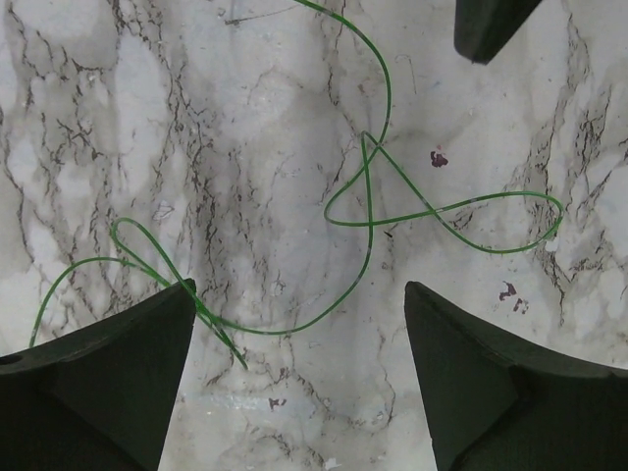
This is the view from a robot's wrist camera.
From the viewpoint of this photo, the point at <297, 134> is 0.19 m away.
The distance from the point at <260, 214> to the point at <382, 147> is 0.07 m.
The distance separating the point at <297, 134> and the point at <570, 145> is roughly 0.14 m.
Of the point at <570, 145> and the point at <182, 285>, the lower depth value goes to the point at <182, 285>.
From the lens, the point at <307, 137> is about 0.19 m away.
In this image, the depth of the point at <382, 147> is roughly 0.19 m.
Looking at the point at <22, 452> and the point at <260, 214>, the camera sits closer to the point at <22, 452>.
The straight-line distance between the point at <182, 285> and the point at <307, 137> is 0.10 m.
